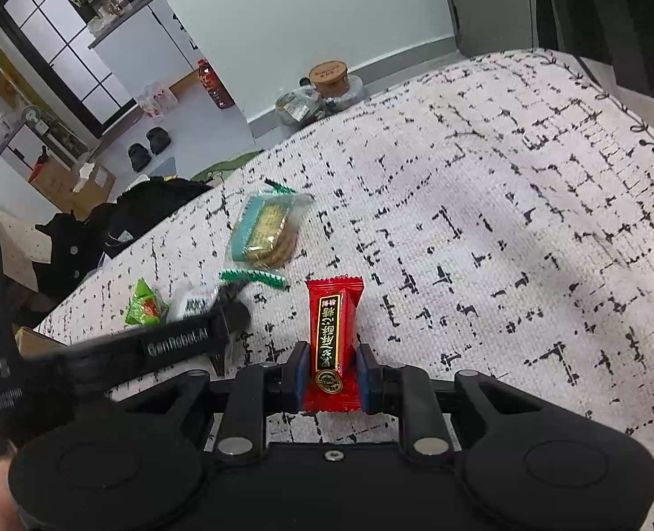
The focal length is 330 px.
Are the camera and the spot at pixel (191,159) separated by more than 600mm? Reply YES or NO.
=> YES.
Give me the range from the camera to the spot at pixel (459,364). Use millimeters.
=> 160mm.
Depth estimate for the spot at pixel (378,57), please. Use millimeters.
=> 1105mm.
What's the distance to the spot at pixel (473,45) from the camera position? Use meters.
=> 0.988m.
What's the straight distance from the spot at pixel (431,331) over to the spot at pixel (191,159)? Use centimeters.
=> 144.8cm.
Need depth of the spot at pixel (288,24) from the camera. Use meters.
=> 0.939m.
